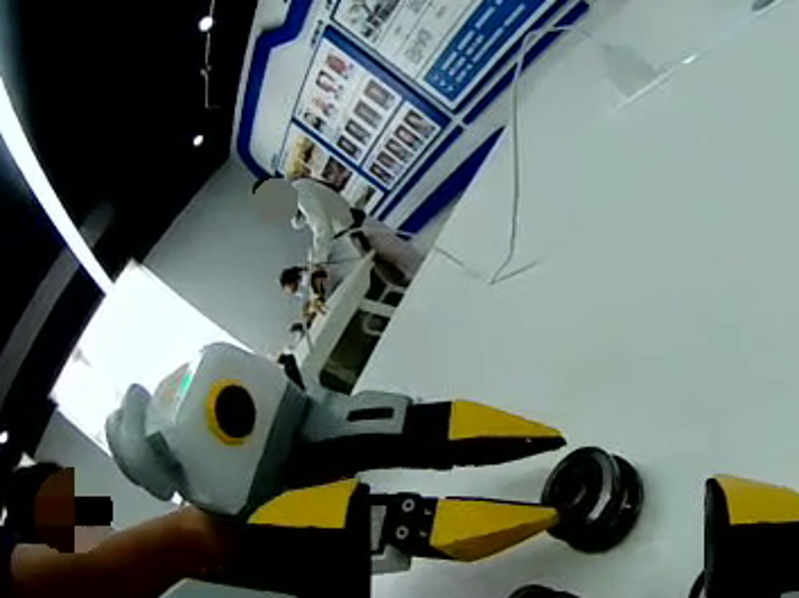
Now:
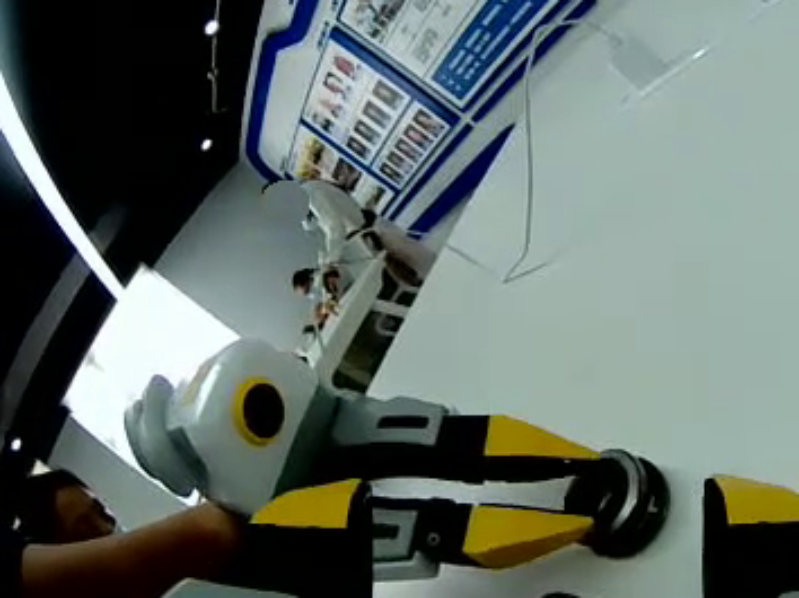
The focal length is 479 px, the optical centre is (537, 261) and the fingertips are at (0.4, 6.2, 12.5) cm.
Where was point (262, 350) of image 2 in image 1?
[234, 354]
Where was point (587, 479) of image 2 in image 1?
[565, 476]
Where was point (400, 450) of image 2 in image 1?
[367, 441]
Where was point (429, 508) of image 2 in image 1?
[397, 503]
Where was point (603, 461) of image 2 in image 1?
[580, 459]
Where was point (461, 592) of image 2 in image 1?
[429, 584]
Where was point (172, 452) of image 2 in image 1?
[152, 457]
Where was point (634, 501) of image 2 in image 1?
[608, 497]
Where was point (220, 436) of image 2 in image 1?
[195, 439]
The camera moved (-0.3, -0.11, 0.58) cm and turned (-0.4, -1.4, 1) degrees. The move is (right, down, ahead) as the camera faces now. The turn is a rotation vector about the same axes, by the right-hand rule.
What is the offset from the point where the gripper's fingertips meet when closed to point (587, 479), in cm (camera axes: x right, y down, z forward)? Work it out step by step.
Same point in image 1: (565, 476)
Lens distortion: too large to triangulate
Depth ≈ 17.4 cm
Right of the camera ≈ 2.0 cm
Down from the camera ≈ 8.6 cm
From the fingertips = (right, down, depth) - fingertips = (2.0, 8.6, 17.4) - (0.4, 6.2, 12.5) = (1.6, 2.4, 4.9) cm
Is that point where the fingertips would close? no
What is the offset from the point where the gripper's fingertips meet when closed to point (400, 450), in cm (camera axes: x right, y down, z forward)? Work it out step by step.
Same point in image 1: (367, 441)
Lens distortion: too large to triangulate
Depth ≈ 18.9 cm
Right of the camera ≈ -5.9 cm
Down from the camera ≈ 8.1 cm
From the fingertips = (right, down, depth) - fingertips = (-5.9, 8.1, 18.9) - (0.4, 6.2, 12.5) = (-6.3, 1.9, 6.4) cm
Is that point where the fingertips would close? no
